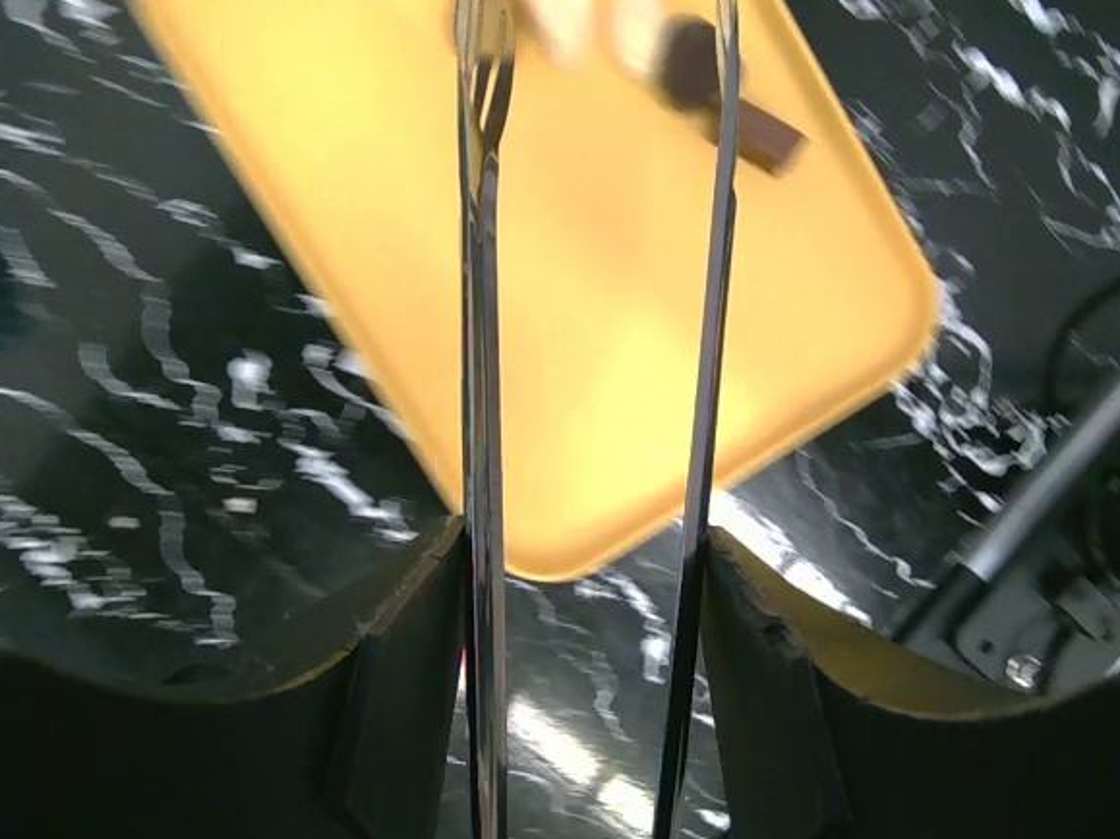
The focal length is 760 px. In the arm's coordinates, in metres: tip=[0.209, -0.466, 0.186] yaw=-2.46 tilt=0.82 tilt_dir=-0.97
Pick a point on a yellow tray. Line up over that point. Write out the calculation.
Yellow tray: at (324, 74)
Going straight down, the gripper lands at: (553, 474)
Gap right in the image ≈ -0.095 m
Gap up in the image ≈ 0.161 m
Image right, in the arm's axes = (cos(yaw), sin(yaw)) = (cos(-2.46), sin(-2.46)) = (-0.777, -0.630)
Image up, in the arm's axes = (-sin(yaw), cos(yaw)) = (0.630, -0.777)
Move = gap right × image right + gap up × image up = -0.095 × (-0.777, -0.630) + 0.161 × (0.630, -0.777) = (0.175, -0.065) m
New position = tip + move = (0.209, -0.466) + (0.175, -0.065) = (0.384, -0.531) m
Distance to move = √(0.175² + (-0.065)²) = 0.187 m
Lined up already (within 0.02 m)? 0.187 ≥ 0.02, so no
